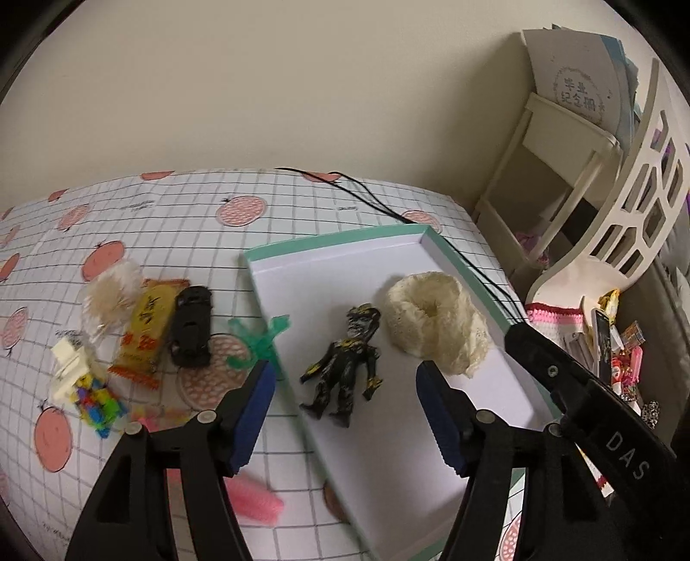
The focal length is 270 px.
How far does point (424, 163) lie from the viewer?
45.4 cm

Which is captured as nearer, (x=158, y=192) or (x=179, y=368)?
(x=179, y=368)

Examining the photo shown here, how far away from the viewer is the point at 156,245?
254 mm

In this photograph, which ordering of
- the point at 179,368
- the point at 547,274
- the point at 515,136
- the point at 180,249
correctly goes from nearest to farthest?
the point at 179,368
the point at 180,249
the point at 547,274
the point at 515,136

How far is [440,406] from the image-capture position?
0.084 meters

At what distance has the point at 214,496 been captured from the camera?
4.4cm

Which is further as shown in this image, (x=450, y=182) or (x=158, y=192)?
(x=450, y=182)

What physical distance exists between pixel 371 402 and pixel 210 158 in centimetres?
45.5

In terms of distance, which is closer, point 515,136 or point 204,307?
point 204,307

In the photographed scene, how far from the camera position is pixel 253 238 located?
29.0 centimetres

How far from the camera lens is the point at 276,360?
186 millimetres

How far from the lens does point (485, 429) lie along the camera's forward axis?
66 mm

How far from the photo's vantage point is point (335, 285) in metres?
0.268

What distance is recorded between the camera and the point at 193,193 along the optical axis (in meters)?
0.324

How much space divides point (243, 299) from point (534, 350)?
0.232m

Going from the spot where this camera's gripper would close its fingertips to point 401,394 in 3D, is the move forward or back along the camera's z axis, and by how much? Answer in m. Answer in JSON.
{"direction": "forward", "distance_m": 0.080}

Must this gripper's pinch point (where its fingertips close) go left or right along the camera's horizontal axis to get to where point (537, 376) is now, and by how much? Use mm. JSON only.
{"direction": "right", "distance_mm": 90}

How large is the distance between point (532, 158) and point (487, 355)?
480 mm

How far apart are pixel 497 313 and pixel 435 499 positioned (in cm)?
20.3

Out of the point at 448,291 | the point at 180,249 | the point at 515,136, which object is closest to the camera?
the point at 448,291

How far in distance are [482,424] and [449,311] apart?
158mm

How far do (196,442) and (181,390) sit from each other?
0.475 ft

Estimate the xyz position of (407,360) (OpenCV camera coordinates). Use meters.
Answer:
(0.058, 0.057, 0.231)

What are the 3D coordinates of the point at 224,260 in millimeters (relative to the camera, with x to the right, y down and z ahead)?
(-127, -39, 262)

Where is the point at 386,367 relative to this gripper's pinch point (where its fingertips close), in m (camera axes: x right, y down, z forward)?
(0.038, 0.026, 0.092)

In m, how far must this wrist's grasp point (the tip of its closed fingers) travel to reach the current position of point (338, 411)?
0.061

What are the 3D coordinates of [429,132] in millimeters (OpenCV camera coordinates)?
(158, -302, 401)
